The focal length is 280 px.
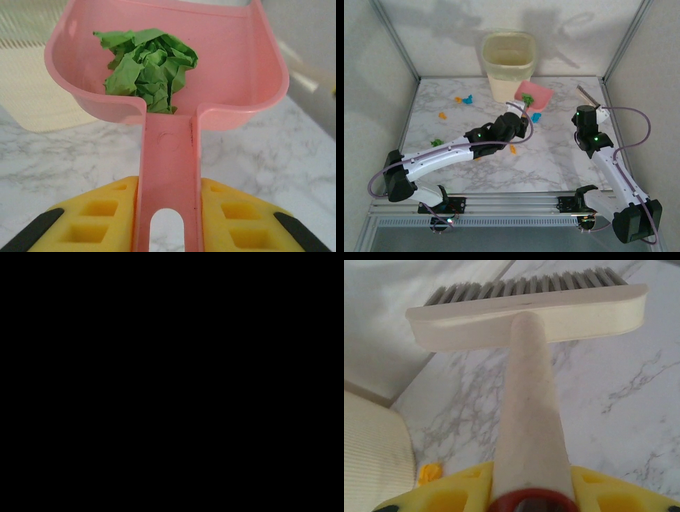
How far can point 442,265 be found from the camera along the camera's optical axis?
18.66 inches

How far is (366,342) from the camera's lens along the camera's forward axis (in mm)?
486

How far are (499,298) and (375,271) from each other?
0.350 m

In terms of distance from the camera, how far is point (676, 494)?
24.2cm

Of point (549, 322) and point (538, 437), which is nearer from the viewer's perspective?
point (538, 437)

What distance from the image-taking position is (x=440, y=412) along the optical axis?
18.69 inches

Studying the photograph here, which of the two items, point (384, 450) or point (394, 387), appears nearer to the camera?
point (384, 450)

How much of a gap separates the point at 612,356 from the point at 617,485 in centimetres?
27.9

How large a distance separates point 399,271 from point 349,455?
28.4cm

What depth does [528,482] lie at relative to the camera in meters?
0.073

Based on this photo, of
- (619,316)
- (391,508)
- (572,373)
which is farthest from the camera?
(572,373)

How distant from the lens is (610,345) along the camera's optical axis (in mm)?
335

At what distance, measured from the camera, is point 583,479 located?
0.079 m

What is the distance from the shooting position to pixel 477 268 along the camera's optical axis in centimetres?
50.9

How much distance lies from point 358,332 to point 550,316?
41.8 cm

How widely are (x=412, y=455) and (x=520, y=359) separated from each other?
15.83 inches

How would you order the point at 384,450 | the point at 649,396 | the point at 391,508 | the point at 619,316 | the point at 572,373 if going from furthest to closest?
the point at 384,450, the point at 572,373, the point at 649,396, the point at 619,316, the point at 391,508

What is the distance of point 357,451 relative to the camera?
382mm

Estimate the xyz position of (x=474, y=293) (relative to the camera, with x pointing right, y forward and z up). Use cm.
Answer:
(-2.7, 19.9, 6.7)

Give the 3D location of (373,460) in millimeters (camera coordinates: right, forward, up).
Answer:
(-189, 396, -102)

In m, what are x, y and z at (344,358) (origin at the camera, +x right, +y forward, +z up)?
(-0.283, 0.485, 0.048)

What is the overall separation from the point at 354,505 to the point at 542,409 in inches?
15.13

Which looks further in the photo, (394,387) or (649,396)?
(394,387)
